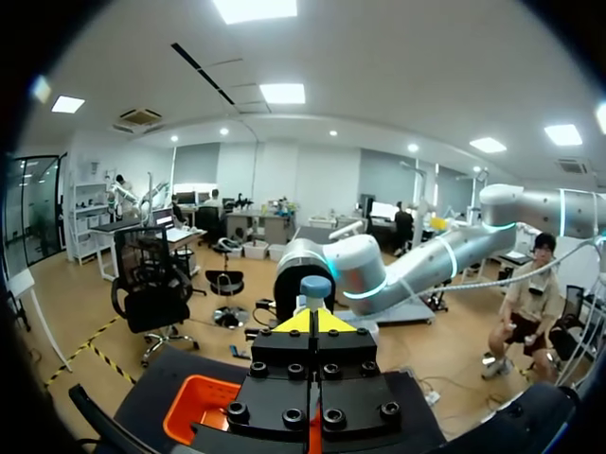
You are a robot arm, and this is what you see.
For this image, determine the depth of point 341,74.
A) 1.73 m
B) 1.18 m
A) 1.73 m

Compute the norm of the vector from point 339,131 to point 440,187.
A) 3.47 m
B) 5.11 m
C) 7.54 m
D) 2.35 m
A) 3.47 m

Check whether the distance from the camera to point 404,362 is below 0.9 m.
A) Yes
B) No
B) No

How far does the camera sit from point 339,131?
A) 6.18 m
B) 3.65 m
B) 3.65 m

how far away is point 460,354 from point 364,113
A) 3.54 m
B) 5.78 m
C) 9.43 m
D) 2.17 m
A) 3.54 m

